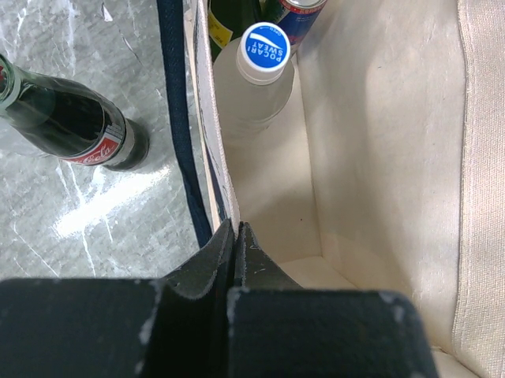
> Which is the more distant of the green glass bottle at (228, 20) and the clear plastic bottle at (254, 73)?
green glass bottle
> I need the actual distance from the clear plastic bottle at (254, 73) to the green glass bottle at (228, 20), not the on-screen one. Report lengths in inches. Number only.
4.3
